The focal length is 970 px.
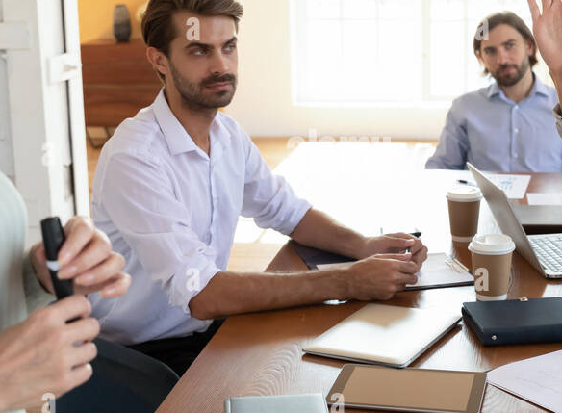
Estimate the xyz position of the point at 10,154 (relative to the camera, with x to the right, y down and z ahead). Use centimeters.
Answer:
(-103, -20, 376)

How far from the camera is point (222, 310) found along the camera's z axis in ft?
6.65

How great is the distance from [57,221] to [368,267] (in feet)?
3.38

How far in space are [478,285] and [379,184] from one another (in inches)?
52.4

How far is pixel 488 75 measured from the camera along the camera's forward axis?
4100 millimetres

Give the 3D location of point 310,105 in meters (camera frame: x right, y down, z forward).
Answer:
(0.27, -0.92, 8.87)

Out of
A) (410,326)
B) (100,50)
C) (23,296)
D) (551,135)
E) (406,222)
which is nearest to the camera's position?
(23,296)

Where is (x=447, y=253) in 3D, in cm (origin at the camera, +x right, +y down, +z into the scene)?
(41, 12, 238)

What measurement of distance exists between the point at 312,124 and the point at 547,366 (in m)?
7.32

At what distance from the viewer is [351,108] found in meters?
8.82

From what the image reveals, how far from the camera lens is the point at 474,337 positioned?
180cm

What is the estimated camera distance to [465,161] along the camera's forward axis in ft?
13.3

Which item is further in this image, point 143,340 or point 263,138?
point 263,138

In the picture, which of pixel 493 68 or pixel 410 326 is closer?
pixel 410 326

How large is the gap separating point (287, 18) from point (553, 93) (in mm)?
4913

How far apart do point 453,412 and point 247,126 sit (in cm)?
762

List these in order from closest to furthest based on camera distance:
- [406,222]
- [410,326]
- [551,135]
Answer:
[410,326] < [406,222] < [551,135]

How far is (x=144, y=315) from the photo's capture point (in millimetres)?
2420

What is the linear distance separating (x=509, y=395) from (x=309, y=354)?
0.38 meters

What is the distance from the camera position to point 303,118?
29.2ft

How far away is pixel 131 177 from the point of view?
7.60ft

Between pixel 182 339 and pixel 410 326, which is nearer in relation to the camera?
pixel 410 326

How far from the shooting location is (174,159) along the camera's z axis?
2.47m
